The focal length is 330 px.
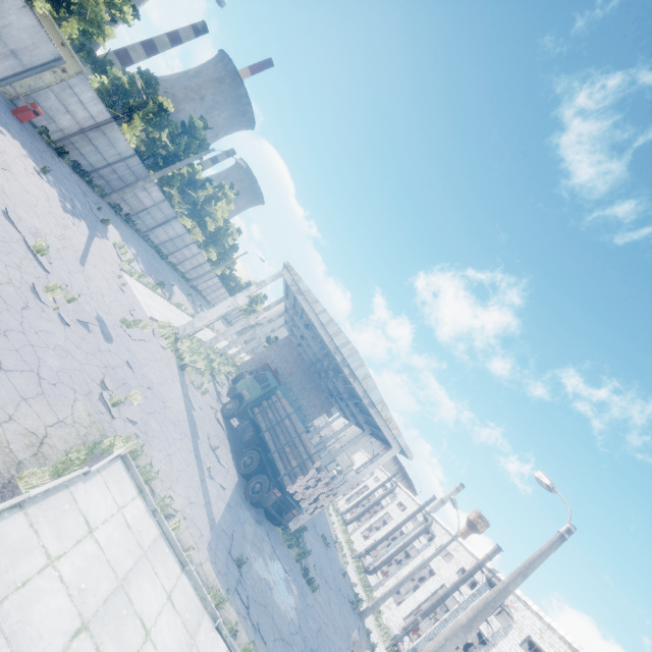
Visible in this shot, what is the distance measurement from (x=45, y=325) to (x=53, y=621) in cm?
635

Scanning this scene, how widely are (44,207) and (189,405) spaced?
9669mm

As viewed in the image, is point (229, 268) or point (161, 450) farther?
point (229, 268)

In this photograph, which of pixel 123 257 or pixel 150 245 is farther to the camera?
pixel 150 245

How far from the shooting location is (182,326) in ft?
64.1

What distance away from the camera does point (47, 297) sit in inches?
348

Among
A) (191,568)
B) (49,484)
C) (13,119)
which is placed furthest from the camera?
(13,119)

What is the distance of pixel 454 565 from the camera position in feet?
109

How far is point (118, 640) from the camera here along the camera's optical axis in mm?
5055

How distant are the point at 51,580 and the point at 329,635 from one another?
14772 millimetres

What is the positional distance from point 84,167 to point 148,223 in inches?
342

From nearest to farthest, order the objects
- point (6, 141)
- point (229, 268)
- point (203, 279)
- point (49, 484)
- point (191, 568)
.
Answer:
1. point (49, 484)
2. point (191, 568)
3. point (6, 141)
4. point (203, 279)
5. point (229, 268)

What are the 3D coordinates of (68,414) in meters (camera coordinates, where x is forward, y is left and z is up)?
(6.98, 5.51, -1.89)

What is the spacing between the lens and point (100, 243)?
54.3 ft

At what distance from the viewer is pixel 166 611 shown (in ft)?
20.7

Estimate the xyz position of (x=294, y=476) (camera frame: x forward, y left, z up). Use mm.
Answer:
(14445, 1377, -6658)

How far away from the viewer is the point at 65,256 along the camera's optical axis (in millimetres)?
11641

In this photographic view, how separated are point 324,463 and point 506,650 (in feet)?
60.9

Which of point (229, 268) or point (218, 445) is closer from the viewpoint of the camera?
point (218, 445)

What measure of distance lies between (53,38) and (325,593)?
101 ft

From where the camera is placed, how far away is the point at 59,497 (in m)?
5.55

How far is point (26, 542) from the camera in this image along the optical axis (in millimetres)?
4621

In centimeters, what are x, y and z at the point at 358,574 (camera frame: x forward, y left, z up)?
(3447, -339, -2623)
